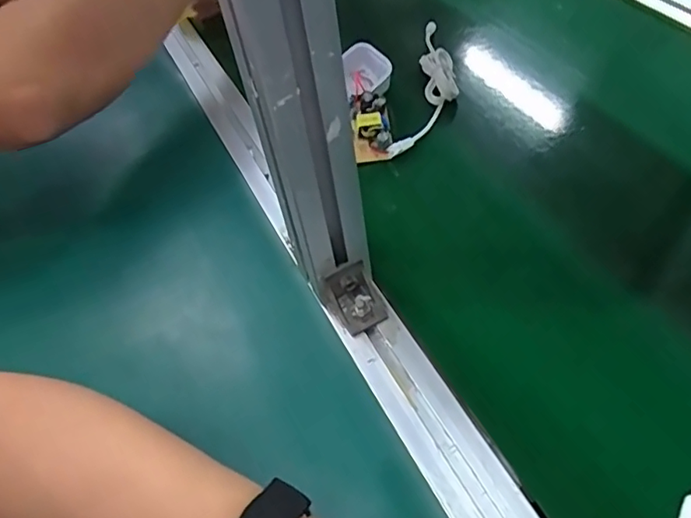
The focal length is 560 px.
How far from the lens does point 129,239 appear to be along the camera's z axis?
0.48 meters

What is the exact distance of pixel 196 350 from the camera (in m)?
0.39

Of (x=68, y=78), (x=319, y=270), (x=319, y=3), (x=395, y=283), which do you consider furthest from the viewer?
(x=68, y=78)

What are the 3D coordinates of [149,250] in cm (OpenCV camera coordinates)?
(-17.3, -0.8, 49.5)

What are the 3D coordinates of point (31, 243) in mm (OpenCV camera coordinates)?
(-260, -13, 462)

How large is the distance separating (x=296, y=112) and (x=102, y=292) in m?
0.33

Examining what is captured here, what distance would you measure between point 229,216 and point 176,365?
0.15 meters

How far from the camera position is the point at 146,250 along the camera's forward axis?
0.49 metres

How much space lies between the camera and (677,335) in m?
0.45

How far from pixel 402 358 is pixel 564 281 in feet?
0.56

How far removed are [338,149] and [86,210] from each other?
0.27 m

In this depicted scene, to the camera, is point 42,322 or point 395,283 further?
point 42,322

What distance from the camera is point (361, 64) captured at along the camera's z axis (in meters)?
0.52

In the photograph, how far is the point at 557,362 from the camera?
0.45 metres

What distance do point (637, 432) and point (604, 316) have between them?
0.10 m

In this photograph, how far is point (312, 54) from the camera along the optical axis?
0.805ft

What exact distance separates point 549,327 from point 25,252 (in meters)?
0.43

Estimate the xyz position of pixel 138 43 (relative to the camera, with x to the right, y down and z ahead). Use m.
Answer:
(-0.175, -0.182, 0.473)

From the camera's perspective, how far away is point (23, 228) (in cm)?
46.2

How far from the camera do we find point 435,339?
41.6cm

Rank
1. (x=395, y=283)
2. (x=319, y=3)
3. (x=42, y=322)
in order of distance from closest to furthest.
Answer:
1. (x=319, y=3)
2. (x=395, y=283)
3. (x=42, y=322)

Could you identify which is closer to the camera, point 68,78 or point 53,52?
point 53,52

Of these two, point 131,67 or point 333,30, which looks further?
point 131,67
